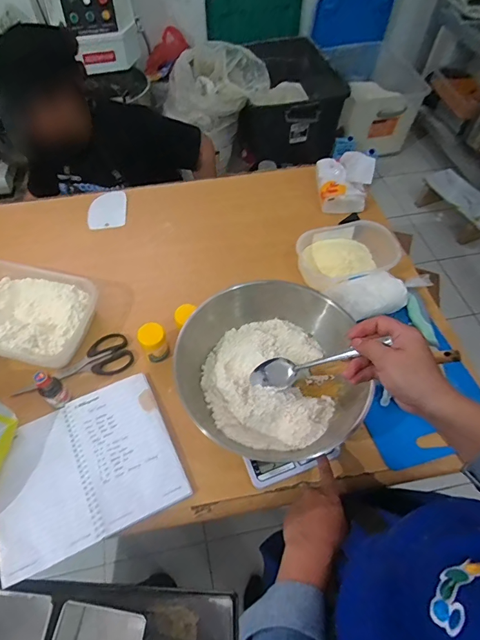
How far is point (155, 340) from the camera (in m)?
0.64
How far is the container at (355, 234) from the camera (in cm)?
76.2
